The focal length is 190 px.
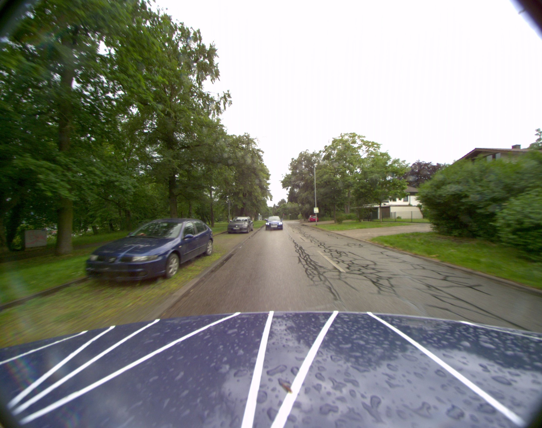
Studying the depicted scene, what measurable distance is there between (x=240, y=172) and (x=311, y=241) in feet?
29.2

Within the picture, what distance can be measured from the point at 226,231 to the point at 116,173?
30.4 feet

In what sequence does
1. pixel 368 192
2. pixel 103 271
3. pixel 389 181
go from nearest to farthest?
pixel 103 271
pixel 389 181
pixel 368 192

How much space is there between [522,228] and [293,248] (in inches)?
286

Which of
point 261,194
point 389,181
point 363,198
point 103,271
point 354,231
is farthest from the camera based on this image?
point 261,194

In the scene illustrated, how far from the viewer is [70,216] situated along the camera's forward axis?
391 inches

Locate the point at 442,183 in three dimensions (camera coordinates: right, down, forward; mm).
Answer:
(8676, -1642, 9687)

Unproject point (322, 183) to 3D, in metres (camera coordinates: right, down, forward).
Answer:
(7.39, -4.78, 27.72)

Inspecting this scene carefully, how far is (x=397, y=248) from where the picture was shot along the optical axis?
858cm

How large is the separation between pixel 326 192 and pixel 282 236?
50.6 feet

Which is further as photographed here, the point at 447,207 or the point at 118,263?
the point at 447,207

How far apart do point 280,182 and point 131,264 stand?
45.4m

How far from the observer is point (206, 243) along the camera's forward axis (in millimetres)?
6890

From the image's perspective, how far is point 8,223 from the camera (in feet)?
44.2

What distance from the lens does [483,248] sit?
24.1 ft

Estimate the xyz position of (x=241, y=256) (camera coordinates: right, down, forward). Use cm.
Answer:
(-127, 166, 788)

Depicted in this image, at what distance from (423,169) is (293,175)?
131 ft

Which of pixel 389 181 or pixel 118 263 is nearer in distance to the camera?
pixel 118 263

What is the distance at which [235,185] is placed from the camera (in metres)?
30.6

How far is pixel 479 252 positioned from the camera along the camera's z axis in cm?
703

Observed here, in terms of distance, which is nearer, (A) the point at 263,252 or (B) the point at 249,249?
(A) the point at 263,252

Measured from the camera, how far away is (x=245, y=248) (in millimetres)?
9687

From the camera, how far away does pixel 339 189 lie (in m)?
26.7
